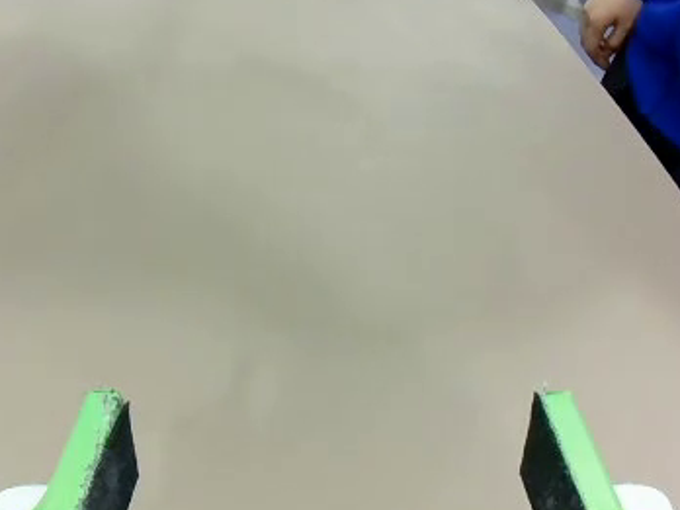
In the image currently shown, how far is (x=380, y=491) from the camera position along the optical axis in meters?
0.345

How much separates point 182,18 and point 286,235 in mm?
255

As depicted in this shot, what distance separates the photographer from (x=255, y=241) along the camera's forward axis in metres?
0.432

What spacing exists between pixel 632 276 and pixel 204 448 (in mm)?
333

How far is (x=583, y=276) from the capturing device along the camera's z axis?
48.3 cm

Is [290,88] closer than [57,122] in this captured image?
No

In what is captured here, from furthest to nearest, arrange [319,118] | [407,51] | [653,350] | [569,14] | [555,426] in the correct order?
[569,14] → [407,51] → [319,118] → [653,350] → [555,426]

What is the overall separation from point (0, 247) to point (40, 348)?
0.075m

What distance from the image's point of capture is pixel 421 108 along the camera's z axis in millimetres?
567

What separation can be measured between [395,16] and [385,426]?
434 mm

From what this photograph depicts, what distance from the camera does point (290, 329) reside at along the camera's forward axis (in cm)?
39.6

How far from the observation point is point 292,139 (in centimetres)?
50.3

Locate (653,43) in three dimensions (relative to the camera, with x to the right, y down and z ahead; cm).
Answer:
(38.0, -25.0, 77.5)

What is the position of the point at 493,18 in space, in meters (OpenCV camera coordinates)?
(0.163, -0.247, 0.710)

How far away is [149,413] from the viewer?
1.122 feet

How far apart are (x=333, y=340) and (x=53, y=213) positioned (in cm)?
18.5

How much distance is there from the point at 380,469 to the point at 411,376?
0.063 meters

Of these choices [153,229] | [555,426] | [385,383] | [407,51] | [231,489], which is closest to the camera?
[555,426]

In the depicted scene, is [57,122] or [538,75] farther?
[538,75]

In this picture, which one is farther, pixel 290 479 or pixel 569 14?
pixel 569 14

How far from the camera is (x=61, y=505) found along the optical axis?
96 mm

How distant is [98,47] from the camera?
1.728 feet

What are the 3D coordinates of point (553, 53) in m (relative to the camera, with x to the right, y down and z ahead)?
(0.222, -0.205, 0.691)
